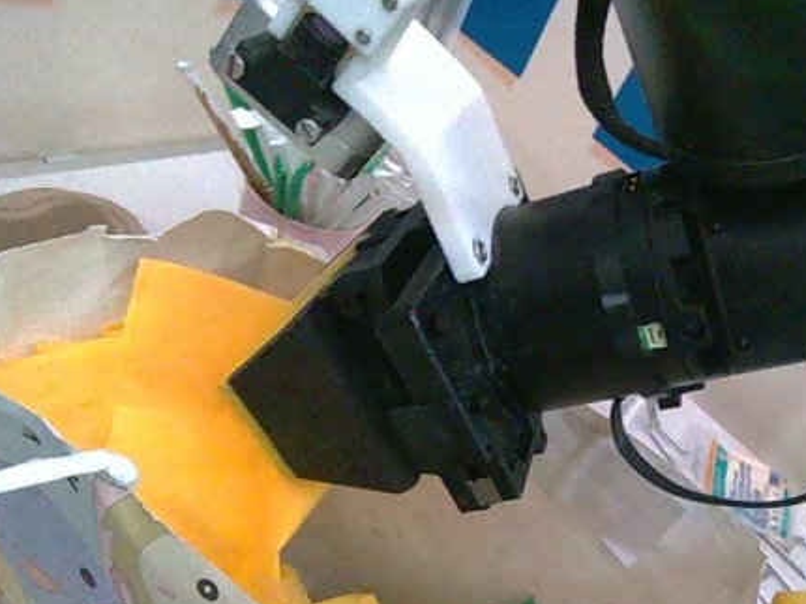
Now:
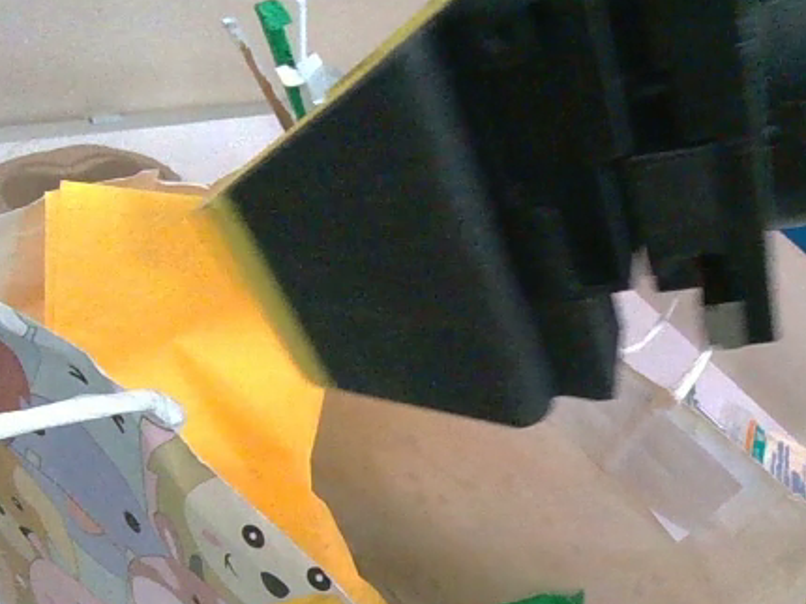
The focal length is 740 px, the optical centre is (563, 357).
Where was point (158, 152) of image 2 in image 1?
[115, 192]
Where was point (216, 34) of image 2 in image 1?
[170, 74]
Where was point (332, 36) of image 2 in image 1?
hidden
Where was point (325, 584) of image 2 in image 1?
out of view
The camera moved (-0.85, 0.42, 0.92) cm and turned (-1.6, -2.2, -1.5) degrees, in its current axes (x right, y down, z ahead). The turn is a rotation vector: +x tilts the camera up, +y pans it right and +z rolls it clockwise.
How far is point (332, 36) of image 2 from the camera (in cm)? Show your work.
Same point in image 1: hidden, so can't triangulate
Depth ≈ 75.0 cm
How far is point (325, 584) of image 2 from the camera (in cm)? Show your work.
Same point in image 1: out of view, so can't triangulate
Depth ≈ 14.7 cm
